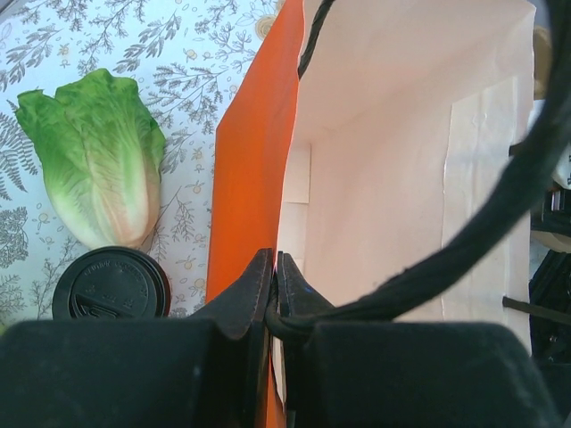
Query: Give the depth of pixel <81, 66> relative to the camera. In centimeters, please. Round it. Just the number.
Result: 41
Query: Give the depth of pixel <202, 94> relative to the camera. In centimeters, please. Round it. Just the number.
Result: 43
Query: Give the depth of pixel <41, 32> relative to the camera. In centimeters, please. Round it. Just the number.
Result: 41
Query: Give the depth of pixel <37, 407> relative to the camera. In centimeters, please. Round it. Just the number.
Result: 3
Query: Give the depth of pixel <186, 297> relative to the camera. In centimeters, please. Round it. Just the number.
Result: 39
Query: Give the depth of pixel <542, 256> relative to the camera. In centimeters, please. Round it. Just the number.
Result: 46
